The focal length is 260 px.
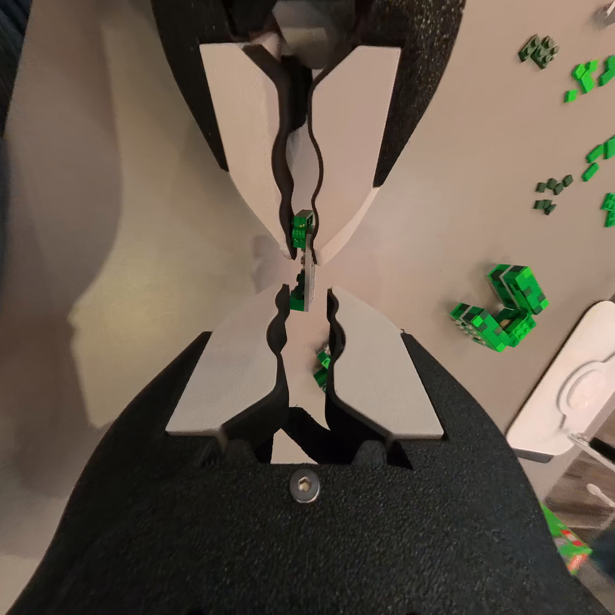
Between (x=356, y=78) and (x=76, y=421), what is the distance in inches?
10.85

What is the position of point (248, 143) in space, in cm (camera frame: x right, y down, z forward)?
(-2.4, -6.6, 10.3)

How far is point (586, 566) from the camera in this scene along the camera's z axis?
2.293 meters

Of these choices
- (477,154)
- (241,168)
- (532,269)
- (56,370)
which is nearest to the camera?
(241,168)

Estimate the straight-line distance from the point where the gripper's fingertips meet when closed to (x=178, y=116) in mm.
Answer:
134

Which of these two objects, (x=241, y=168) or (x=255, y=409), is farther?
(x=241, y=168)

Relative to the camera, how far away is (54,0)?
0.130 m

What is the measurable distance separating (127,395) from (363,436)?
0.686 feet

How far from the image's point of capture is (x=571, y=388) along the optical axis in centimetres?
34.8

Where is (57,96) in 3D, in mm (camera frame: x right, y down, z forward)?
(-137, -115, 141)

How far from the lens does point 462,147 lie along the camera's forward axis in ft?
0.695

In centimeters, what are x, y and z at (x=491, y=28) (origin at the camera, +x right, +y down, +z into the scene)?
(13.5, -20.4, 18.9)

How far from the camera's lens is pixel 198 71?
0.090 meters

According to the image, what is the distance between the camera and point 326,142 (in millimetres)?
96

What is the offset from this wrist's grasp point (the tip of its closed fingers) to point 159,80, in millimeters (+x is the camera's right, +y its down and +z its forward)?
(-86, -122, 7)

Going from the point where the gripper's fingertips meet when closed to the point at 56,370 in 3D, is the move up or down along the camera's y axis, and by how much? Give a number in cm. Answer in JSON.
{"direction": "down", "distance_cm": 5.4}

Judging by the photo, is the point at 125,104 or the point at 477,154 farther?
the point at 477,154

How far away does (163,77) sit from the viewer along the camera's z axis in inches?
5.92

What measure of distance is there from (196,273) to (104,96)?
109 mm

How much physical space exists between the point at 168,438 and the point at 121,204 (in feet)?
0.541

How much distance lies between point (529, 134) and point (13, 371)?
442 mm

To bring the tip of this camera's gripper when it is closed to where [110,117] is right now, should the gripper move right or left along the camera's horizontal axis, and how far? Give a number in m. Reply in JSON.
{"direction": "left", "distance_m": 0.115}

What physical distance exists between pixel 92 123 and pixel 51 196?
1.95 inches

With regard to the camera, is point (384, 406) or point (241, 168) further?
point (241, 168)

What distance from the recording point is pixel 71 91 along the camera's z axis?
14.2cm

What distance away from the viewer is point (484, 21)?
18.6 centimetres

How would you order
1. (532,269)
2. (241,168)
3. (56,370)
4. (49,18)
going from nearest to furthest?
(241,168) < (49,18) < (56,370) < (532,269)
